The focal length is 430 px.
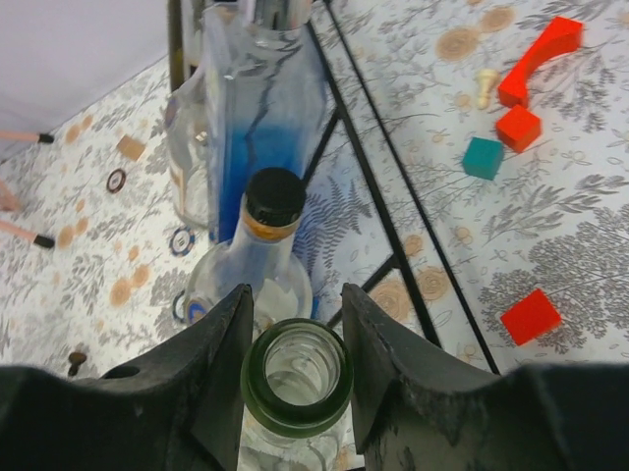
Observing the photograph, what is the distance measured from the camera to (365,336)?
9.9 cm

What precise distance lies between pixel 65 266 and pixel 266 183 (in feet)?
1.87

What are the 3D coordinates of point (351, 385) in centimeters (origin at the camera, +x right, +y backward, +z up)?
(1.0, -11.5, -4.1)

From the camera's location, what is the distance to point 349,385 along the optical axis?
0.11m

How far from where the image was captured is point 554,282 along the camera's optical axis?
326 mm

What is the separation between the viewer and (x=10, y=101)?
724 millimetres

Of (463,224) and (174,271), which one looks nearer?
(463,224)

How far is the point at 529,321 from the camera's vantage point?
0.31 metres

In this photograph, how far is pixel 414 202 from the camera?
38.2 centimetres

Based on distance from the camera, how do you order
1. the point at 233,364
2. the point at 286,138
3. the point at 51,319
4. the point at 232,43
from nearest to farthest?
the point at 233,364
the point at 232,43
the point at 286,138
the point at 51,319

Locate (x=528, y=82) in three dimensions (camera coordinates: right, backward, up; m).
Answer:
(0.187, -0.379, 0.134)

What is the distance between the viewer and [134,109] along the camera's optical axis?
66.1cm

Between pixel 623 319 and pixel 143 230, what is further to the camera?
pixel 143 230

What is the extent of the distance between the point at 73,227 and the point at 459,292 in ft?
1.92

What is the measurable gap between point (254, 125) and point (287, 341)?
0.15 meters

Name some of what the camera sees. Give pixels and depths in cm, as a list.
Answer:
- wine bottle (296, 377): 11.2 cm

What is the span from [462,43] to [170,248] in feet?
1.32

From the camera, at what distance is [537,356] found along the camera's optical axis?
0.32 metres
